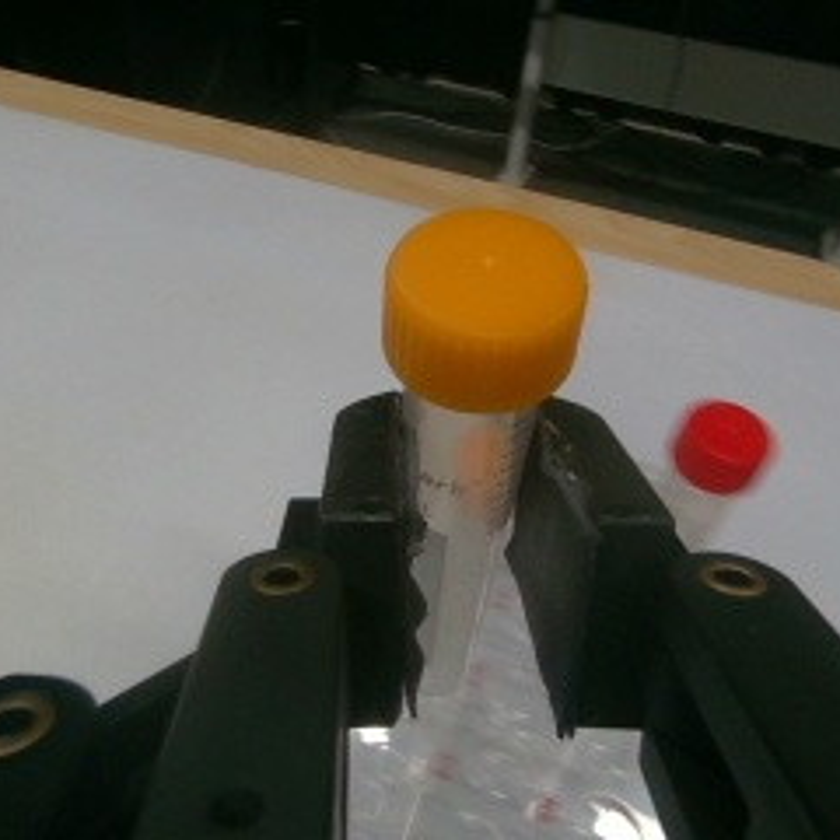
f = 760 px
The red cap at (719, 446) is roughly 1.9 centimeters across.
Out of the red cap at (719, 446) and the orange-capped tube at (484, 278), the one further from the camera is the red cap.
